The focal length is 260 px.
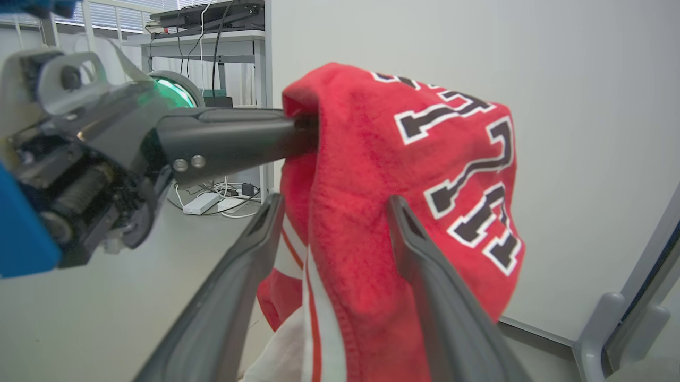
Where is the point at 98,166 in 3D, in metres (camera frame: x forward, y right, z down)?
(0.072, -0.069, -0.007)

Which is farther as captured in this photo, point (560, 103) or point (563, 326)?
point (563, 326)

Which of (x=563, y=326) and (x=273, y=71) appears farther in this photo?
(x=273, y=71)

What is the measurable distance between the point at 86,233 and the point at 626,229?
30.21 inches

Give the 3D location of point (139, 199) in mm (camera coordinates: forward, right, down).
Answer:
(80, -62, 3)

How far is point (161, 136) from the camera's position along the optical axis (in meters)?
0.081

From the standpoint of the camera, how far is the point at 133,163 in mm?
75

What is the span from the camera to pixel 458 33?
1.742 ft

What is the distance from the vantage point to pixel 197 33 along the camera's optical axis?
44.10 inches

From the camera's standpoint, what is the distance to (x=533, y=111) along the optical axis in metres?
0.508

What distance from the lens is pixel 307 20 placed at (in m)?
0.689

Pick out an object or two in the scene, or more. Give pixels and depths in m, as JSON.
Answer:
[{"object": "hanging cloth", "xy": [371, 211], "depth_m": 0.096}]

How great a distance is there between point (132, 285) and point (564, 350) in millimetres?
1256

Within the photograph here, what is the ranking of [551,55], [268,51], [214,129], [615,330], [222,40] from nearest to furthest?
[214,129] → [551,55] → [615,330] → [268,51] → [222,40]

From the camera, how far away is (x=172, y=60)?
1342 mm

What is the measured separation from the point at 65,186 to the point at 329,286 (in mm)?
81

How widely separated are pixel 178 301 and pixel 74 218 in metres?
0.845

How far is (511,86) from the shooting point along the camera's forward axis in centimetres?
51.4
